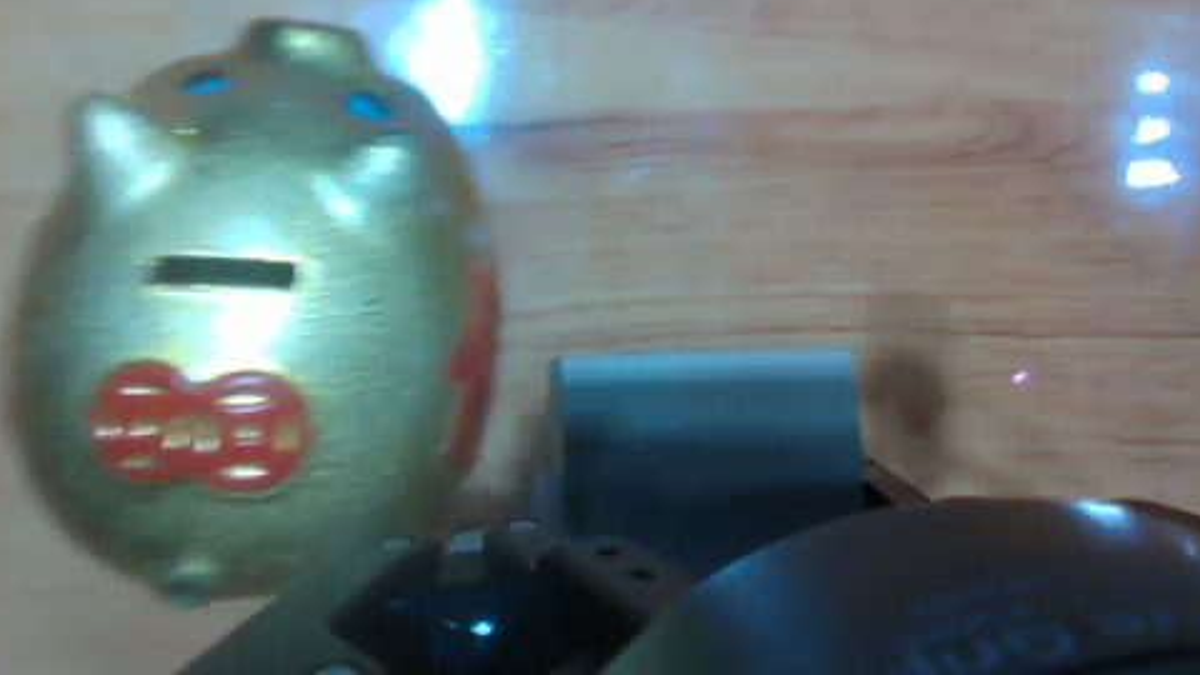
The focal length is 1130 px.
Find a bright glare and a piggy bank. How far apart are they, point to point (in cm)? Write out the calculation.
Bright glare: pixel (1153, 173), depth ≈ 39.5 cm
Piggy bank: pixel (258, 313), depth ≈ 26.8 cm
Difference across the image ≈ 28.6 cm
Depth difference = 39.5 - 26.8 = 12.7 cm
Total distance = √(difference across the image² + depth difference²) = √(28.6² + 12.7²) = 31.3 cm
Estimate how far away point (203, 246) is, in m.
0.270
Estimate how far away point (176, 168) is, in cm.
27.5
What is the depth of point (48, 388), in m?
0.277
